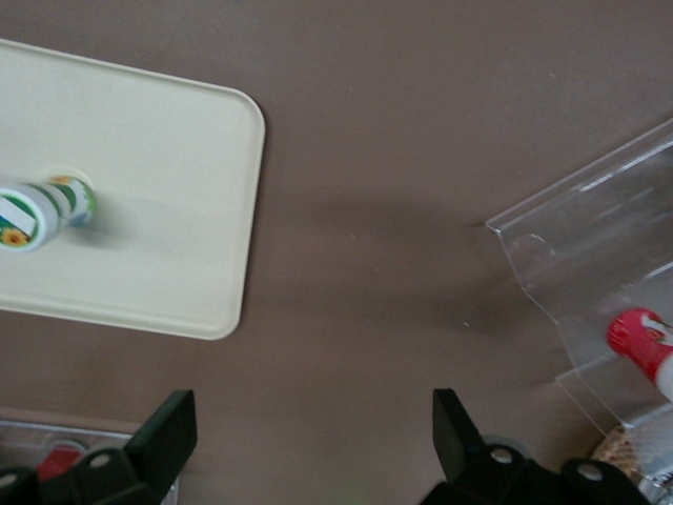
Camera-to-tray seen at (169, 201) range (cm)? Round it. Digits only.
41
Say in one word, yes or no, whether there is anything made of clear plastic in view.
Yes
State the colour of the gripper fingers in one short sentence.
The gripper fingers are black.
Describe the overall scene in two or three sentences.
A wrist camera looks down at a brown surface, with two black gripper fingers at the bottom edge. On the left, a pale tray holds a small white and green container, and on the right a clear plastic holder has a red and white container in it. Part of another clear bin with something red inside shows at the lower left.
Need the closer of the point at (495, 396) and the point at (480, 84) to the camera.
point at (480, 84)
